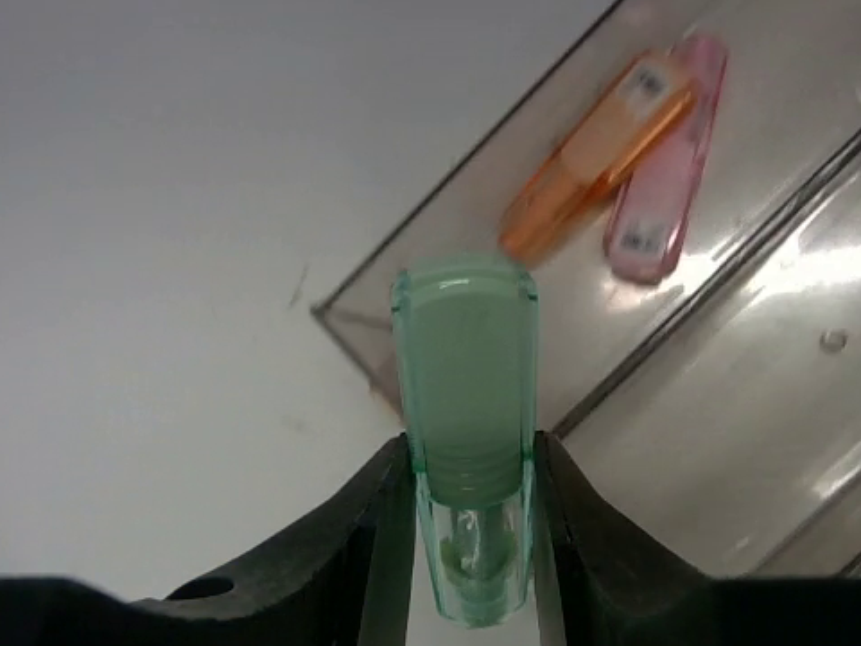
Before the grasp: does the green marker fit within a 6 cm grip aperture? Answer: yes
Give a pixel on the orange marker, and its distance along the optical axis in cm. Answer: x=601, y=157, 24.4 cm
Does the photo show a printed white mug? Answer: no
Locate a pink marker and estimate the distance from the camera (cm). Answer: x=666, y=178, 24.4 cm
